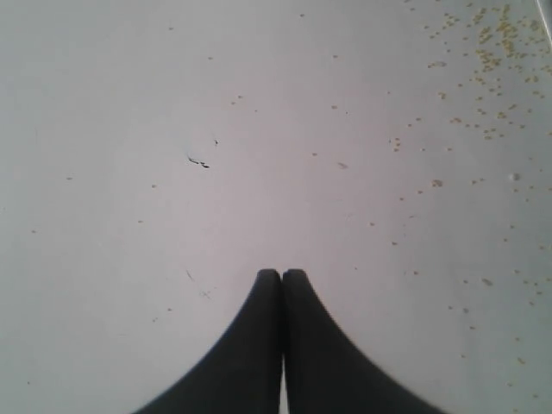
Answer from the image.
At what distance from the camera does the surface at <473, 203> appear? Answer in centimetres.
23.9 centimetres
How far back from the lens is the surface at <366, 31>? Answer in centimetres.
24.7 centimetres
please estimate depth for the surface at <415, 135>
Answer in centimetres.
24.3 centimetres
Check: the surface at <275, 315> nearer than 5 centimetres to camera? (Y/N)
N
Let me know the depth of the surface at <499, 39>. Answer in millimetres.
238 millimetres
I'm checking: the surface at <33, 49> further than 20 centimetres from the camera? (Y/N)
Y
